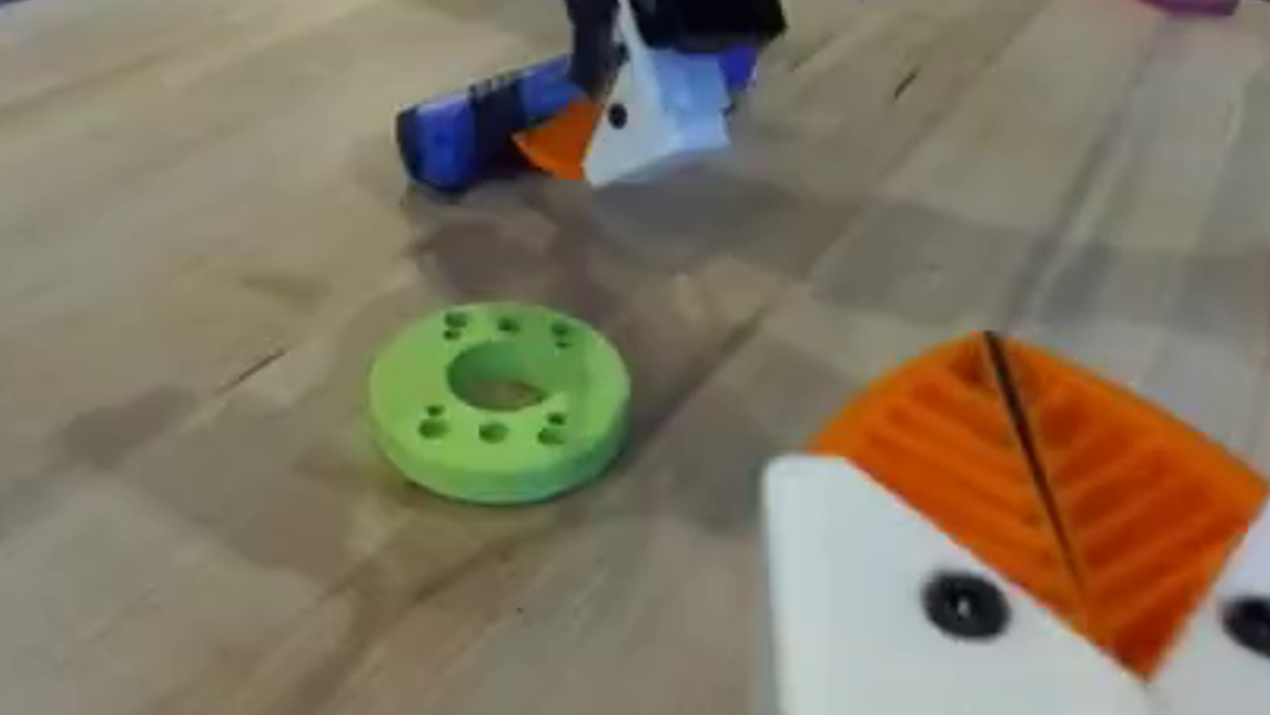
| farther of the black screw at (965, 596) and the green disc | The green disc |
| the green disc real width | 86 mm |
